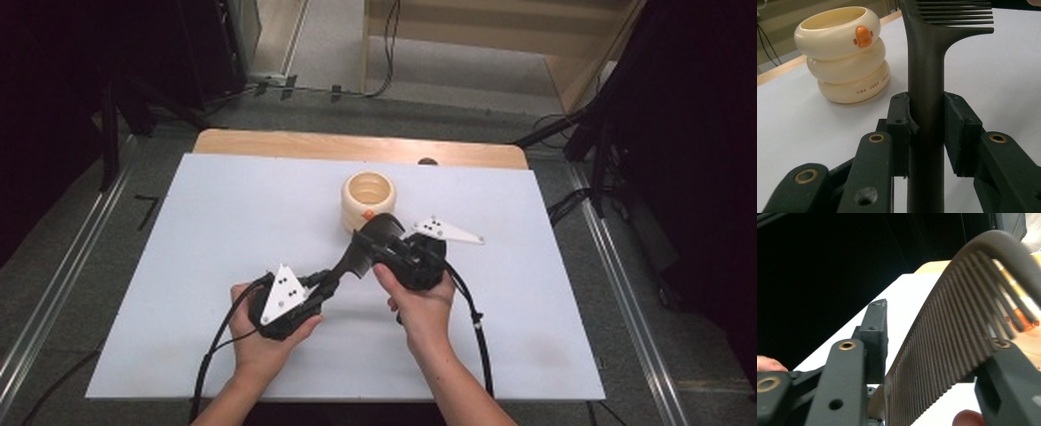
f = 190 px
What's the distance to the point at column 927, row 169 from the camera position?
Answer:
The point at column 927, row 169 sits 90 mm from the camera.
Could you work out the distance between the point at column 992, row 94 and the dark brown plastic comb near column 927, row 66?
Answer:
The distance of the point at column 992, row 94 from the dark brown plastic comb near column 927, row 66 is about 179 mm.
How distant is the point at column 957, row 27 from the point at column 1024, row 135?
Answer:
Between the point at column 1024, row 135 and the point at column 957, row 27, the distance is 150 mm.
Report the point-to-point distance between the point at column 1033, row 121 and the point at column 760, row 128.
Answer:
A straight line from the point at column 1033, row 121 to the point at column 760, row 128 would be 326 mm long.
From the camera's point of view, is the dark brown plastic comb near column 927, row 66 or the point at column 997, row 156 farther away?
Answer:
Looking at the point at column 997, row 156 and the dark brown plastic comb near column 927, row 66, the one further back is the dark brown plastic comb near column 927, row 66.
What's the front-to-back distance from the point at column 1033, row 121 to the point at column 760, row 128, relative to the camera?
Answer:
The depth gap between the point at column 1033, row 121 and the farther point at column 760, row 128 is 62 mm.
